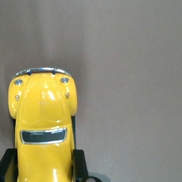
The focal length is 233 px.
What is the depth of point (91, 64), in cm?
17.2
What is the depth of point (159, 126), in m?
0.184
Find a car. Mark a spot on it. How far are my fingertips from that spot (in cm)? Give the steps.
Where the fingertips would meet: at (46, 163), depth ≈ 16.4 cm
Car: at (42, 138), depth ≈ 13.9 cm
Ahead = object depth - fingertip depth = 13.9 - 16.4 = -2.5 cm
Right of the fingertips ≈ 0.0 cm
Down from the fingertips ≈ -2.4 cm
Distance = √(ahead² + right² + down²) = √((-2.5)² + 0.0² + (-2.4)²) = 3.5 cm
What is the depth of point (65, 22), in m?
0.167
